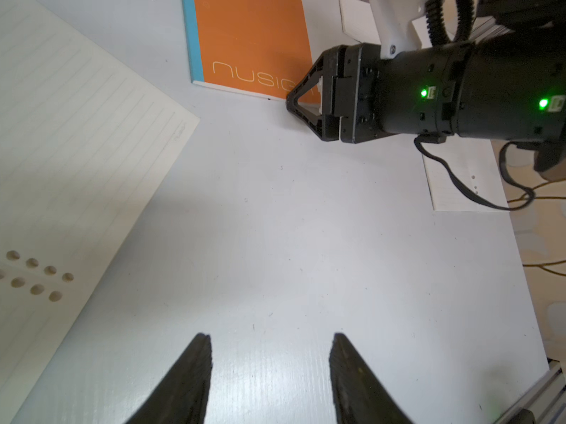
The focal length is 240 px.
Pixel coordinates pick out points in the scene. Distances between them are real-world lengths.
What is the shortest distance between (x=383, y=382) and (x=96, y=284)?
0.280 metres

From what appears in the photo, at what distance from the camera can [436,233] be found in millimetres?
366

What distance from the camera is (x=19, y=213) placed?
13.4cm

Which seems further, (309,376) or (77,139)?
(309,376)

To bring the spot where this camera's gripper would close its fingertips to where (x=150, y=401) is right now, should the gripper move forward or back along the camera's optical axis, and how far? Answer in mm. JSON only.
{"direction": "back", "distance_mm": 34}

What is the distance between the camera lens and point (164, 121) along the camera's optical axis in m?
0.188

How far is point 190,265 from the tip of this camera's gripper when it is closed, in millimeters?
107

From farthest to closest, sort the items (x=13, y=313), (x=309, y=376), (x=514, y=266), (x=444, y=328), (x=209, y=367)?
(x=514, y=266), (x=444, y=328), (x=309, y=376), (x=13, y=313), (x=209, y=367)

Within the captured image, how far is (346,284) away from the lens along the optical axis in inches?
10.05

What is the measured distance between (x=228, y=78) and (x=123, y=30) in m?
0.088

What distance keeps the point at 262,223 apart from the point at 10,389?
0.179 m

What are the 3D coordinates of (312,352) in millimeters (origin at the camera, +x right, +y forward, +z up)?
(26, 218, -120)

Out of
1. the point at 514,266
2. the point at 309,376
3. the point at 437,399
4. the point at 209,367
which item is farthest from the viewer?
the point at 514,266

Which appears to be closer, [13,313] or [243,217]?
[13,313]

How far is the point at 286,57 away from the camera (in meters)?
0.274

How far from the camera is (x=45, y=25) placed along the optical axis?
6.24 inches

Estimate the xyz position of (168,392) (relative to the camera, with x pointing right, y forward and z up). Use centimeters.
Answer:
(-3.2, 6.4, -4.7)

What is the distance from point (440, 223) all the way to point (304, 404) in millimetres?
317

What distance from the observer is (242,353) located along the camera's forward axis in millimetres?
186

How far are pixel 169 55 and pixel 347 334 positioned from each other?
298 mm

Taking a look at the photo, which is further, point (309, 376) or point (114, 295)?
point (309, 376)

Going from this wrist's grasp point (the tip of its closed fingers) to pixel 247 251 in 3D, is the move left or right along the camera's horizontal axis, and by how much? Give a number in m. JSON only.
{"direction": "left", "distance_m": 0.027}

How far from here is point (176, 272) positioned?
17.2 cm

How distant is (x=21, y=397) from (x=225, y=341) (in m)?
0.114

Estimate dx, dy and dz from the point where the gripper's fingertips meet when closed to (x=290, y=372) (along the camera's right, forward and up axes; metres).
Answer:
(0.010, 0.108, -0.079)

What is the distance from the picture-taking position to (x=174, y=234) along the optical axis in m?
0.177

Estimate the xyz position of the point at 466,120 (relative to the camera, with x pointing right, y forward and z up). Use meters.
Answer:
(0.127, 0.169, 0.059)
